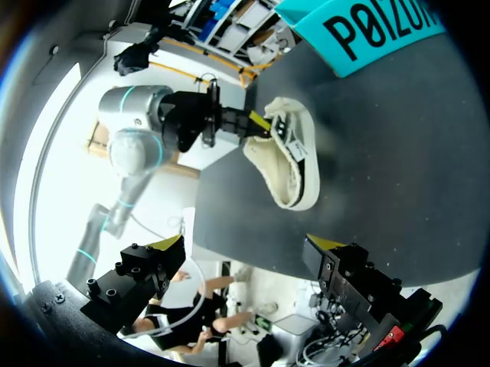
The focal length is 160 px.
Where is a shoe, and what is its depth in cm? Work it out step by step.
Position in the image: (283, 162)
Edge pixels: (247, 158), (316, 151)
Span in the image = sqrt((316 - 247)**2 + (158 - 151)**2) = 69 px
Actual span ~ 13.0 cm
Distance = focal length * actual span / span in the image = 160 * 13.0 / 69 = 30.1 cm
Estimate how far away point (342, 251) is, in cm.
7.1
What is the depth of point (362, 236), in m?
0.178
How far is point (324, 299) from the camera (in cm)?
65.2
